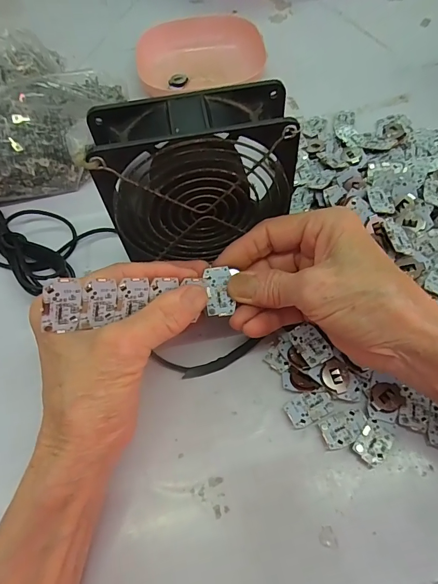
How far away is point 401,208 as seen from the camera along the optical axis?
28.8 cm

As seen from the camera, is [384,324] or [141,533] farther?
[141,533]

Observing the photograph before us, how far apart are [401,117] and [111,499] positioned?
40.2cm

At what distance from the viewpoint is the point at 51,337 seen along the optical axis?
0.620 ft

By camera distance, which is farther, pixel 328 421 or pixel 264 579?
pixel 328 421

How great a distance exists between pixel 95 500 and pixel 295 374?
0.134 meters

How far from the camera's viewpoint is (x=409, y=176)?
11.95 inches

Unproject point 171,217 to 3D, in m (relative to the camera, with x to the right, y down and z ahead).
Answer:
(-0.031, -0.049, 0.250)

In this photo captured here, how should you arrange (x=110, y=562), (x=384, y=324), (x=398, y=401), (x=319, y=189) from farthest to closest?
(x=319, y=189) > (x=398, y=401) > (x=110, y=562) > (x=384, y=324)

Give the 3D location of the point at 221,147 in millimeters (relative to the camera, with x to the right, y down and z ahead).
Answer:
(2, -79, 207)

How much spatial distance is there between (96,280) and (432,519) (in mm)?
222

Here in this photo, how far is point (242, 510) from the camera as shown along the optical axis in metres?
0.217

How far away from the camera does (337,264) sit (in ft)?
0.649

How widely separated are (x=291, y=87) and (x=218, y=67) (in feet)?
0.276

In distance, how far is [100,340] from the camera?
186mm

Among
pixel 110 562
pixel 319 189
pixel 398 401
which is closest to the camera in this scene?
pixel 110 562

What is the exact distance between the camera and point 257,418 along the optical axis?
24.1 cm

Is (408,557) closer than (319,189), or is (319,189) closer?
(408,557)

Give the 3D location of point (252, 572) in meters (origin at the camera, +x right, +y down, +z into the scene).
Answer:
(0.018, 0.149, 0.203)

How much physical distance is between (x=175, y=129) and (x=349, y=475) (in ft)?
0.715

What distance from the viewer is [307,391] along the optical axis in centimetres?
24.2

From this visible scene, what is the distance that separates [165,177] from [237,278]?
0.235 feet

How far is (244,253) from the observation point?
0.233 m
